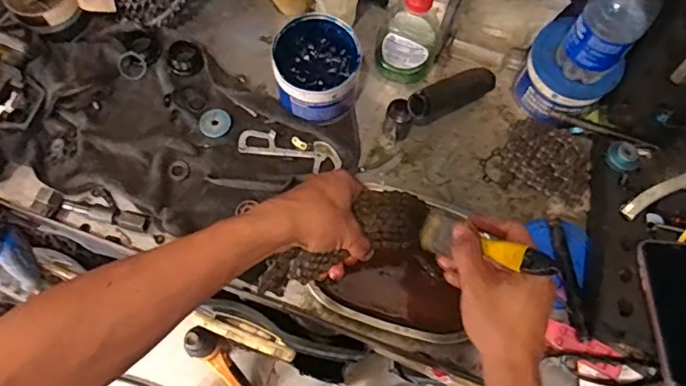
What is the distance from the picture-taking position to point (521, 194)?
645 mm

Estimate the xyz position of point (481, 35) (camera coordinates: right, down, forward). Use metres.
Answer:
(0.181, -0.207, 0.687)

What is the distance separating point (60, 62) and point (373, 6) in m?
0.398

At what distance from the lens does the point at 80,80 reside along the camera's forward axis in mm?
643

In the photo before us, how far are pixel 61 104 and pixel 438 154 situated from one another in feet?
1.518

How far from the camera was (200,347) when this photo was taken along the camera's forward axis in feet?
3.943

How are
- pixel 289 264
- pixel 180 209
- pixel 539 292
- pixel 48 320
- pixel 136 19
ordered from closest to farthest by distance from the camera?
pixel 48 320 → pixel 539 292 → pixel 289 264 → pixel 180 209 → pixel 136 19

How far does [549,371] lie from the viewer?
0.576m

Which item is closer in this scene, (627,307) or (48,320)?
(48,320)

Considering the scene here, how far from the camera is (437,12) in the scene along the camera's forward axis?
60.5 centimetres

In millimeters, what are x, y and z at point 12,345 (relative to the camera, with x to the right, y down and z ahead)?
(-204, 94, 338)

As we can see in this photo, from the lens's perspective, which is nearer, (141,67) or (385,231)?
(385,231)

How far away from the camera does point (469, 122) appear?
0.676 meters

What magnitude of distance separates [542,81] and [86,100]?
0.547 meters

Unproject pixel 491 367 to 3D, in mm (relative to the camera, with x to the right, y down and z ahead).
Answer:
(117, 137, 421)

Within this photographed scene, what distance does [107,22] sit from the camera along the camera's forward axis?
2.297ft

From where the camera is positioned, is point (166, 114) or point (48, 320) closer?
point (48, 320)

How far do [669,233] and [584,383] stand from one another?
0.638 ft

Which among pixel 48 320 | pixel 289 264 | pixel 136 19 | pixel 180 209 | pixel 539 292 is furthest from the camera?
pixel 136 19

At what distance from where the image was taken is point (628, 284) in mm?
557

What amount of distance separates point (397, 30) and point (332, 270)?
292 mm

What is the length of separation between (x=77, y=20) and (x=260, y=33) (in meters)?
0.228

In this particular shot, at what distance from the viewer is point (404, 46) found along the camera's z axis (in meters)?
0.622
